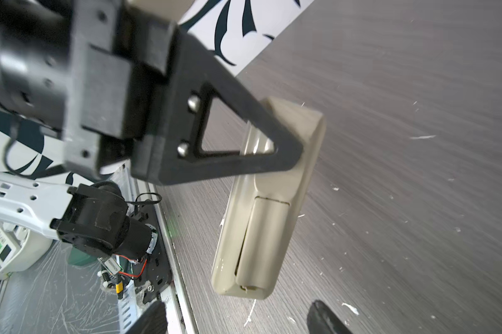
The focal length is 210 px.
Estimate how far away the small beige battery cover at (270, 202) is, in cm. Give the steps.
True span ≈ 4.5 cm
Edges: (231, 190), (299, 212)
Span in the image = sqrt((299 - 231)^2 + (212 - 190)^2) = 71 px
Distance = focal length * true span / span in the image = 210 * 4.5 / 71 = 13.3 cm
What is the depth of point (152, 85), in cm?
9.7
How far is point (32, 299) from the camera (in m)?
0.513
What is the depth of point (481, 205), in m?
0.208
